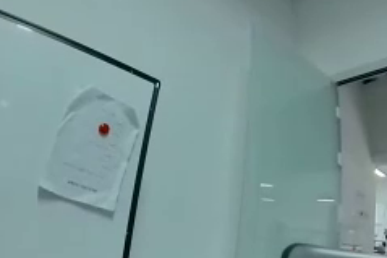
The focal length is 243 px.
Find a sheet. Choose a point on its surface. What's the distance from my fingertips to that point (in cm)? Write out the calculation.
Where the fingertips would meet: at (212, 256), depth ≈ 11.0 cm
Sheet: at (88, 153), depth ≈ 60.1 cm
Forward = object depth - fingertip depth = 60.1 - 11.0 = 49.1 cm
Right of the fingertips ≈ -28.6 cm
Down from the fingertips ≈ -2.9 cm
Straight-line distance = √(forward² + right² + down²) = √(49.1² + (-28.6)² + (-2.9)²) = 56.9 cm
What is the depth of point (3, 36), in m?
0.48
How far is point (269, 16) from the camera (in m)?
1.84
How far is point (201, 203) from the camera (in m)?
1.18
